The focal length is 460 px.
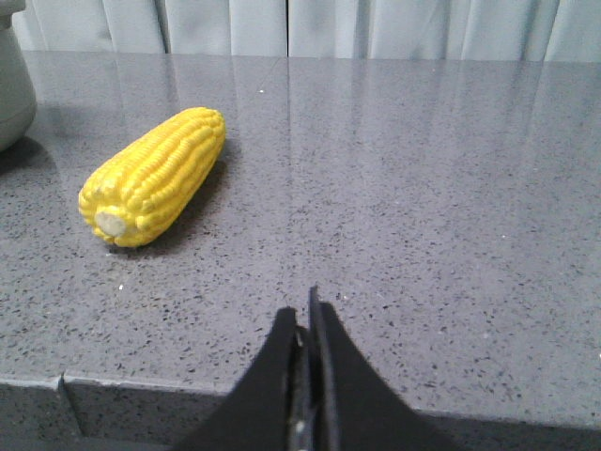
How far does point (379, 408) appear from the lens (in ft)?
0.232

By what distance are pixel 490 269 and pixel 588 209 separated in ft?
0.366

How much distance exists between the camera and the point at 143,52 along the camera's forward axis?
76.1cm

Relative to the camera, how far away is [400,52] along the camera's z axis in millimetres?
723

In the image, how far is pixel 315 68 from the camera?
2.225 ft

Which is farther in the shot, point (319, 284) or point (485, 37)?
point (485, 37)

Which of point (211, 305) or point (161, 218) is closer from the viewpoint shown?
point (211, 305)

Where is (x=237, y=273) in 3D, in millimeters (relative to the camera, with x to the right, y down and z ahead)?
(-33, 32, 251)

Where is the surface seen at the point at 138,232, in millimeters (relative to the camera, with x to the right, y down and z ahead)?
(-87, 10, 254)

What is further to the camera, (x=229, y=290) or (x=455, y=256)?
(x=455, y=256)

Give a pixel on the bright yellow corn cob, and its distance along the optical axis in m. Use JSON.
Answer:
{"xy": [155, 178], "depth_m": 0.260}

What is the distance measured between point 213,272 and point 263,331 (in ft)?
0.177

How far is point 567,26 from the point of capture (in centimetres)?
68.1

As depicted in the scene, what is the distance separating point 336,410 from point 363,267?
18.9cm

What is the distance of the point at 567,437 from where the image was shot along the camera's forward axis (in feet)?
0.577

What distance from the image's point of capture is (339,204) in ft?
1.047

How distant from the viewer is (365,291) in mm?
239

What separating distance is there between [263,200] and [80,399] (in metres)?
0.170
